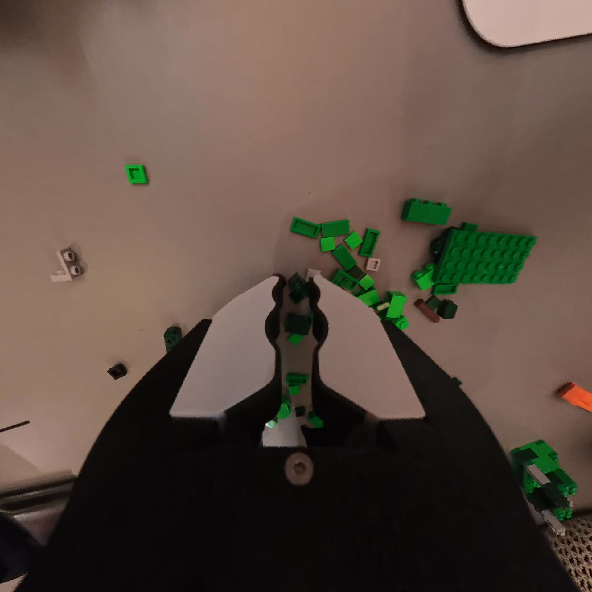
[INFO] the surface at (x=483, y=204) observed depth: 14.7 centimeters
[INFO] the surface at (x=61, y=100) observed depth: 10.8 centimeters
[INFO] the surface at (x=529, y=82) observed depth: 12.3 centimeters
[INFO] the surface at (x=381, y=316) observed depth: 16.7 centimeters
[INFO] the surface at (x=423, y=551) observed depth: 4.0 centimeters
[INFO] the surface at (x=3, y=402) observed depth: 20.2 centimeters
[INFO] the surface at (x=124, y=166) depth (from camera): 12.0 centimeters
